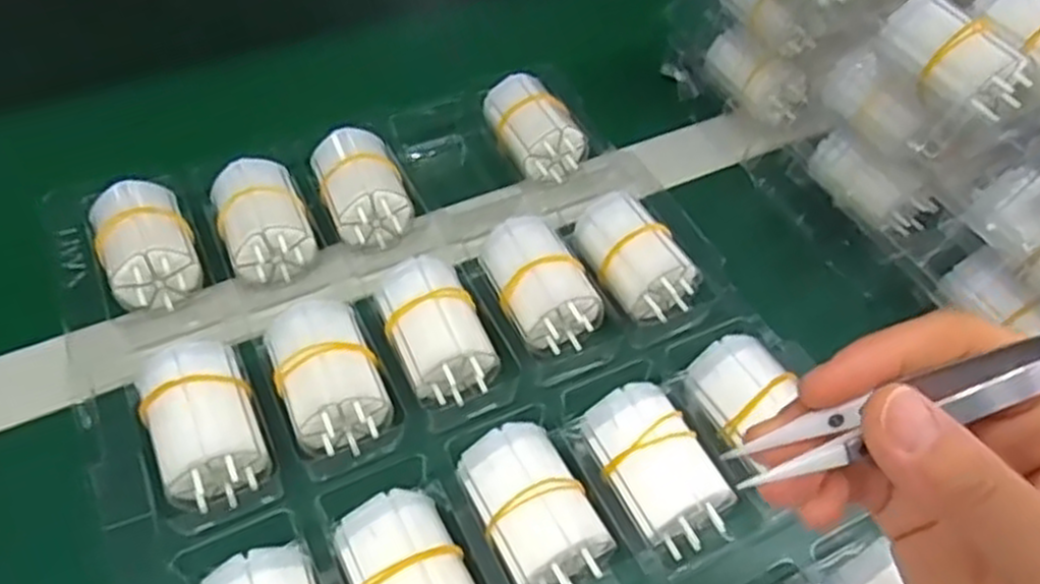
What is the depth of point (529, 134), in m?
0.418
